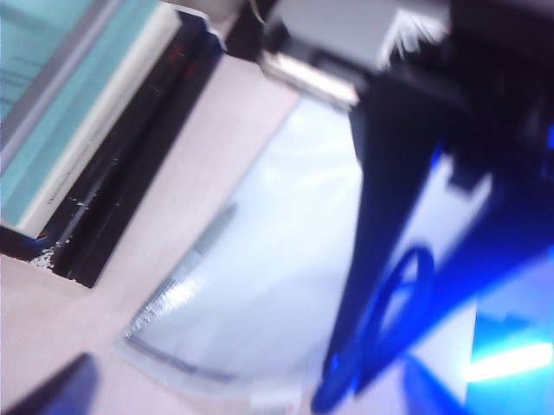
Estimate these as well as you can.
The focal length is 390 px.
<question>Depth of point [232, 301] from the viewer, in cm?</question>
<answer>~34.0 cm</answer>
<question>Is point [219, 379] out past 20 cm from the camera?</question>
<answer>yes</answer>
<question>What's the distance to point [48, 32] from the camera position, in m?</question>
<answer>~0.331 m</answer>
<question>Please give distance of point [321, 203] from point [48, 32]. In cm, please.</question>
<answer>~27.8 cm</answer>
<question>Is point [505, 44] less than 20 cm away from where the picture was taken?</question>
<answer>yes</answer>
